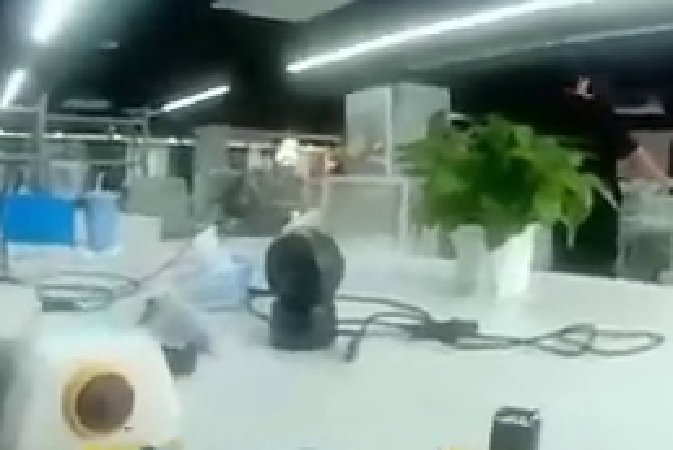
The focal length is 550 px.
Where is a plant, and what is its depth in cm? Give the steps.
Location: (495, 175)
Opposite edges: (497, 117), (517, 230)
Apparent size = √((517 - 497)² + (230 - 117)²) = 115 px
True size ≈ 19.5 cm
Distance from the camera = focal length × true size / apparent size = 550 × 19.5 / 115 = 93.3 cm
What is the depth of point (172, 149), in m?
5.419
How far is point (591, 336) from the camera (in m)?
0.641
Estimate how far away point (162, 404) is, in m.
0.188
